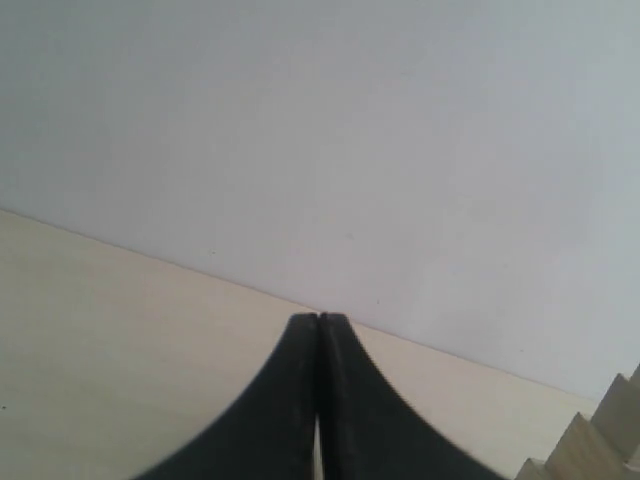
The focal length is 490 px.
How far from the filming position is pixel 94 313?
53.6 cm

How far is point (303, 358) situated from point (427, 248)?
64.6cm

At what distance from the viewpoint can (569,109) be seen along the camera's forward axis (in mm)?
661

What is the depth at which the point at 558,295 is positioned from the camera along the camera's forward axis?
74.8 centimetres

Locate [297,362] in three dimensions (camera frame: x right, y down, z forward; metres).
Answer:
(-0.004, 0.027, 0.091)

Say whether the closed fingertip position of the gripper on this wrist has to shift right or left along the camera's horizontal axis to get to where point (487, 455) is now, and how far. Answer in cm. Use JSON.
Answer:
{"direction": "right", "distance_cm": 18.7}

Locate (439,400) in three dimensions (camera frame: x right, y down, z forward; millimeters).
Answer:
(153, 231, 625)

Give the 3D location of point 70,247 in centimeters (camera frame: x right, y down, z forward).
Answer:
(-32.3, 3.9, 64.7)

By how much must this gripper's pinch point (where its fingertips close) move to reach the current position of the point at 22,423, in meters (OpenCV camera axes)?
(-0.227, 0.125, 0.258)

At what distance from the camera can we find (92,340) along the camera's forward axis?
493 mm

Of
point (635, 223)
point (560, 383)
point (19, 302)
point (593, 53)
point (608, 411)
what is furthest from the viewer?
point (560, 383)

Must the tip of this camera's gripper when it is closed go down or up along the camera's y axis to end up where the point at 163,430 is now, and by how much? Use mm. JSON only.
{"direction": "down", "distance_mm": 148}

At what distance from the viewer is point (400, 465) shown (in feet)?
0.200

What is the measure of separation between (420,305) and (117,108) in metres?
0.507

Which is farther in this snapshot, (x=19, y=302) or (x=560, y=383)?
(x=560, y=383)

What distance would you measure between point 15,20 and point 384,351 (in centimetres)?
63.6

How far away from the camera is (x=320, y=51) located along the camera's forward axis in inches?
24.60

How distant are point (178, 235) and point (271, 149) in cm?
18.1

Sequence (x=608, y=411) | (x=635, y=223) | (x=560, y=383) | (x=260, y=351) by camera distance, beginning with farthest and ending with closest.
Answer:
(x=560, y=383) > (x=635, y=223) > (x=260, y=351) > (x=608, y=411)

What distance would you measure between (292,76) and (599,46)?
15.59 inches

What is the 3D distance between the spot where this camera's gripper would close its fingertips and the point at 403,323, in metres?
0.659

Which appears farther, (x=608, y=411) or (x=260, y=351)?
(x=260, y=351)

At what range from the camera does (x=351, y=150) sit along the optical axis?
2.185 ft

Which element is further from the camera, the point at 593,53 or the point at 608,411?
the point at 593,53

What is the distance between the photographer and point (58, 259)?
611 millimetres

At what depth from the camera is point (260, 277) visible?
72.1cm

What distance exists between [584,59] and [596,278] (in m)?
0.320
